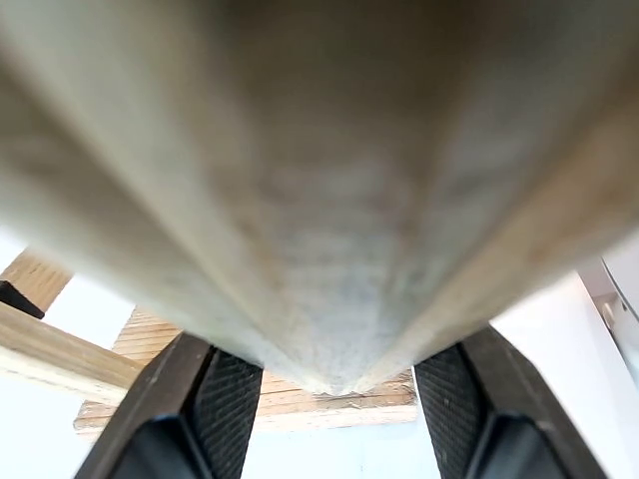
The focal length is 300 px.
Query: is the camera less than 2.4 in away from the point at (380, 126)
Return a boolean.
Result: true
Query: Need depth of the point at (106, 79) from the camera. Use a full sentence.
Result: In camera coordinates, the point at (106, 79) has a depth of 1.2 in.
Query: From the point at (127, 116), how far is the point at (575, 19)? Use a full sentence.
Result: The Euclidean distance from the point at (127, 116) to the point at (575, 19) measures 1.8 in.
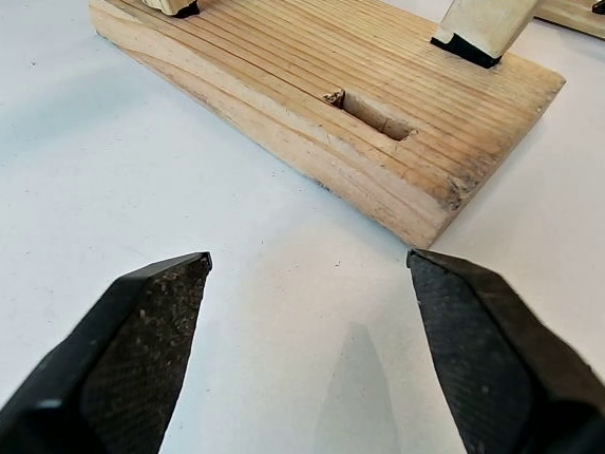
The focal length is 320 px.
Query: is the camera less than 5 in away from the point at (139, 77)
Return a boolean.
Result: false
Query: Need depth of the point at (391, 383) from the camera. Use a full sentence.
Result: In camera coordinates, the point at (391, 383) has a depth of 4.1 in.
Query: From the point at (603, 36), how far is the point at (139, 77)? Use a full sentence.
Result: The Euclidean distance from the point at (603, 36) to the point at (139, 77) measures 14.5 in.
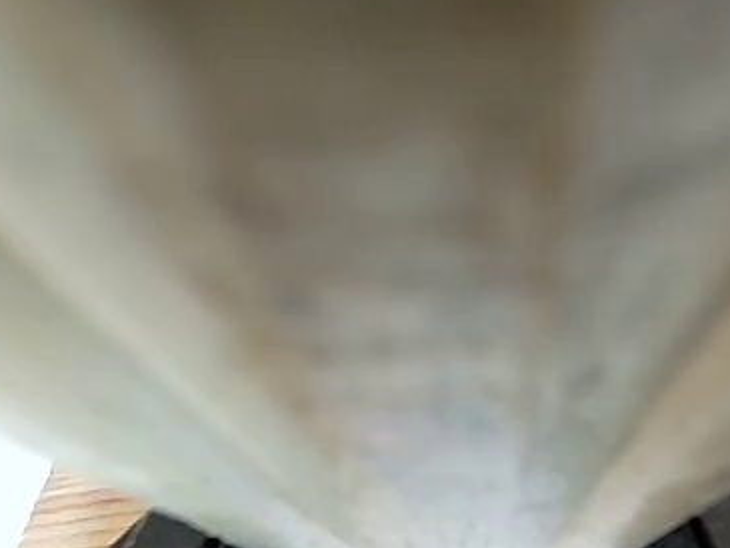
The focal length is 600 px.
Query: is the camera less than 1 in away from the point at (395, 373)
Return a boolean.
Result: false
Query: Need depth of the point at (213, 293) from the camera. Use a full sentence.
Result: In camera coordinates, the point at (213, 293) has a depth of 1.7 in.
Query: From the point at (241, 87), how far is the point at (677, 61)? Use a full sentence.
Result: The Euclidean distance from the point at (241, 87) to the point at (677, 61) measures 0.9 in.
